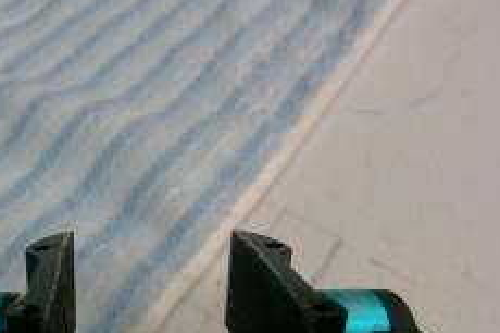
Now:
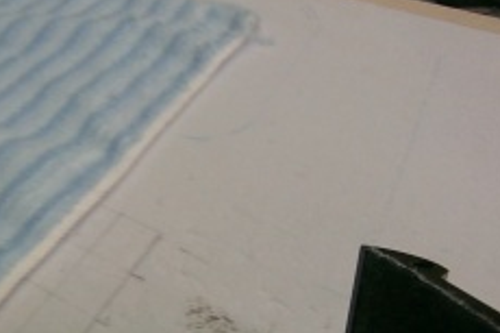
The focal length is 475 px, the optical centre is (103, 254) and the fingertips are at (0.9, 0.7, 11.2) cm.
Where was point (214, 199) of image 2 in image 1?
[407, 194]
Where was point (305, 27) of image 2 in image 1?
out of view
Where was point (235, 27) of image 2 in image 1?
out of view
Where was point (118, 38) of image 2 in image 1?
out of view
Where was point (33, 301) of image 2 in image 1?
[189, 326]
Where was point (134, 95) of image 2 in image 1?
[285, 59]
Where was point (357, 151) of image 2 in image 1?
out of view
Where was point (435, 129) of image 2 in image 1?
out of view
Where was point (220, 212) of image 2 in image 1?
[418, 211]
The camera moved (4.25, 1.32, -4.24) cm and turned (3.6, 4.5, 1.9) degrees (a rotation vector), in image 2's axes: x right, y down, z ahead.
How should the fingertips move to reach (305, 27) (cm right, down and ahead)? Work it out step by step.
In image 1: out of view, so can't triangulate
Depth ≈ 29.9 cm
Right of the camera = (x - centre x) · depth / focal length = (305 - 103) · 29.9 / 475 = 12.7 cm
Down from the camera = (y - centre y) · depth / focal length = (27 - 254) · 29.9 / 475 = -14.3 cm
From the fingertips = (right, down, depth) - fingertips = (12.7, -14.3, 29.9) - (0.9, 0.7, 11.2) = (11.8, -15.0, 18.7) cm
If I closed now, would that point be between the fingertips? no
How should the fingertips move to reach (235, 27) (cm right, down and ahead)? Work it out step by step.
In image 1: out of view, so can't triangulate
Depth ≈ 30.0 cm
Right of the camera ≈ 8.4 cm
Down from the camera ≈ -14.5 cm
From the fingertips = (right, down, depth) - fingertips = (8.4, -14.5, 30.0) - (0.9, 0.7, 11.2) = (7.5, -15.2, 18.8) cm
If I closed now, would that point be between the fingertips? no
